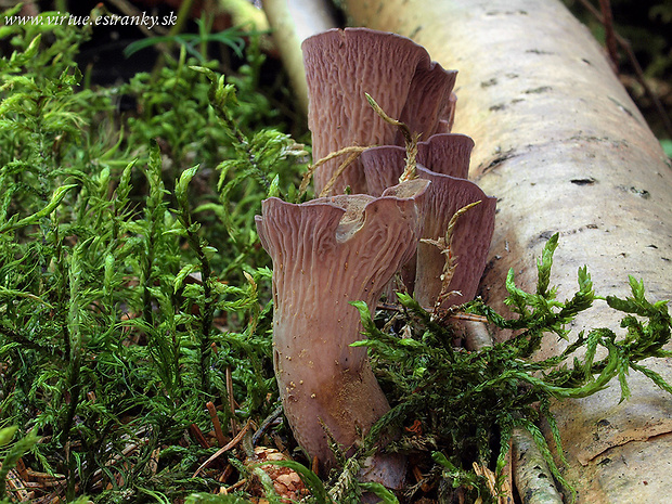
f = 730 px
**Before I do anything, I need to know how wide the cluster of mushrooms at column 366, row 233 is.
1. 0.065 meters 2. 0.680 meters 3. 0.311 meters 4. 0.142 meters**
1

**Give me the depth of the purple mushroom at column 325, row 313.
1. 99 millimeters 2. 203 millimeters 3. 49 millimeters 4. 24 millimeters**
2

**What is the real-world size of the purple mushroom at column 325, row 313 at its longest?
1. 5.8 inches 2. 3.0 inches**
2

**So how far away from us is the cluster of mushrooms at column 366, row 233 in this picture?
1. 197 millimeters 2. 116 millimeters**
1

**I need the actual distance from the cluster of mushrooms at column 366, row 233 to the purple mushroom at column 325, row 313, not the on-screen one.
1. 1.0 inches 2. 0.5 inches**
1

